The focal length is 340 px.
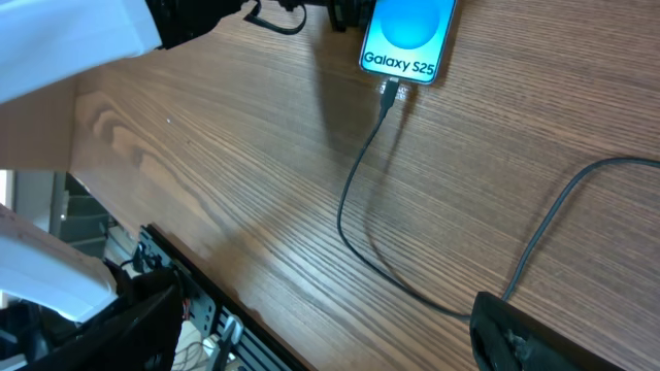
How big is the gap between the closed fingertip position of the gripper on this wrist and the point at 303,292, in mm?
336

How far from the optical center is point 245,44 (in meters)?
0.443

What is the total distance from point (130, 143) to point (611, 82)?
0.706m

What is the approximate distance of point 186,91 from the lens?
20.64 inches

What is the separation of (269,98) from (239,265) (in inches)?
9.35

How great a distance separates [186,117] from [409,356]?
18.01 inches

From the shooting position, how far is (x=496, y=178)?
28.3cm

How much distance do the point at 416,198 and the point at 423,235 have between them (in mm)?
36

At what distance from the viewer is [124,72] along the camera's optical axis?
634mm

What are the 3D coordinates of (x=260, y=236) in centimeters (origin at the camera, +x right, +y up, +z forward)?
(-8.9, -7.0, 45.2)

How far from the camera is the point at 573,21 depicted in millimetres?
247

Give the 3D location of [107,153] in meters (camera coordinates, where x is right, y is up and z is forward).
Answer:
(-0.459, 0.067, 0.696)

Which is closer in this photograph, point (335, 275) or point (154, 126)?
point (335, 275)

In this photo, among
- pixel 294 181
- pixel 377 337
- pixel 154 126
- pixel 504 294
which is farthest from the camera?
pixel 154 126

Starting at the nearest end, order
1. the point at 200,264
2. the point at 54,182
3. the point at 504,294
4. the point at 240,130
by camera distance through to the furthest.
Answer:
the point at 504,294 < the point at 240,130 < the point at 200,264 < the point at 54,182

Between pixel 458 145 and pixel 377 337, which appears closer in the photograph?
pixel 458 145

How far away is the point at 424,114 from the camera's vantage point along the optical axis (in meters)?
0.315

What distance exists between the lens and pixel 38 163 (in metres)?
0.765

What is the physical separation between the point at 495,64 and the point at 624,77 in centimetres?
8.6

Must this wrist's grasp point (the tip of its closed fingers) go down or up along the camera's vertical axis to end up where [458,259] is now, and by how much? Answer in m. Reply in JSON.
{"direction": "down", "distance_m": 0.033}

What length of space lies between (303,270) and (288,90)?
222 mm

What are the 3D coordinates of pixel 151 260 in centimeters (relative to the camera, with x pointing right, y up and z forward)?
(-29.4, -12.6, 55.7)

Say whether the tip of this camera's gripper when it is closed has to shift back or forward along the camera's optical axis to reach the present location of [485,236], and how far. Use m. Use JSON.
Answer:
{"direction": "forward", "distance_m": 0.197}

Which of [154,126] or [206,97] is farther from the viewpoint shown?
[154,126]

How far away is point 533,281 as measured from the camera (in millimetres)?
272

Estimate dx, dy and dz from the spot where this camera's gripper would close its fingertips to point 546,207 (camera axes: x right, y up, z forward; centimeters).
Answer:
(17.5, 1.7, 17.0)

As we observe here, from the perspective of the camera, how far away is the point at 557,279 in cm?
26.3
